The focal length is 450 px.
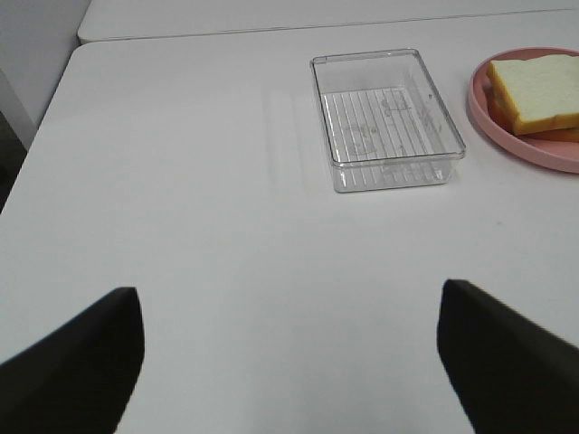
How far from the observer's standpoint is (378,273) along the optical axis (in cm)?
40.4

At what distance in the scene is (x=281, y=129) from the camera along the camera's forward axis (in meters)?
0.54

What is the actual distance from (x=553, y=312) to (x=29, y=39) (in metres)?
0.64

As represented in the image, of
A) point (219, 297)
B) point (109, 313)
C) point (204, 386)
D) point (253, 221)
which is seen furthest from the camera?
point (253, 221)

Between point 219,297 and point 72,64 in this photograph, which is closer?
point 219,297

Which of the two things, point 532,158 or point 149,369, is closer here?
point 149,369

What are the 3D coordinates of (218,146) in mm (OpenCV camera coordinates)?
(-81, -60, 520)

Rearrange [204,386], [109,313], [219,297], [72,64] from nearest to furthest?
[109,313] → [204,386] → [219,297] → [72,64]

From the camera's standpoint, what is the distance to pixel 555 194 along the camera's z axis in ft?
1.51

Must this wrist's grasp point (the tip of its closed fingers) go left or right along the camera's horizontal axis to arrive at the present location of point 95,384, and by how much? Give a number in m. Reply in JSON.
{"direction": "left", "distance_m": 0.040}

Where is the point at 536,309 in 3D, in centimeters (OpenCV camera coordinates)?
(20.8, 9.4, 37.8)

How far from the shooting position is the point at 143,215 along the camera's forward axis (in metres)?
0.46

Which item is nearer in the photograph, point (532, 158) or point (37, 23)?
point (532, 158)

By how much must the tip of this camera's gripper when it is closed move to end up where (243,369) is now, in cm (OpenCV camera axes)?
(-3.4, 10.3, 23.0)

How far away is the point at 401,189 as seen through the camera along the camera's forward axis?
18.54 inches

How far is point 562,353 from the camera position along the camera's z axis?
81mm

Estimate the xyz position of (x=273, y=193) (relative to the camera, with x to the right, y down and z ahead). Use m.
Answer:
(-0.015, -0.004, 0.472)

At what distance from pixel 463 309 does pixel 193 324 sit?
12.10 inches

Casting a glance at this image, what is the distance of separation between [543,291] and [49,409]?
410 mm

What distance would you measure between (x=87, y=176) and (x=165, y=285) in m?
0.17

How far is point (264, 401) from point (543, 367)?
11.50 inches

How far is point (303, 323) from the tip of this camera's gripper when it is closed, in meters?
0.27

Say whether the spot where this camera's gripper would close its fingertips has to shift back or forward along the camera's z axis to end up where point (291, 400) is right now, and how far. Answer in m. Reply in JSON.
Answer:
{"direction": "forward", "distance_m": 0.214}

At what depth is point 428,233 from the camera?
0.43 m

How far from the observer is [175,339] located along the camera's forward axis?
1.210 feet

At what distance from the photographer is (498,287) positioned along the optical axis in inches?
15.48

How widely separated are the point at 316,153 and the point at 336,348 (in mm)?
228
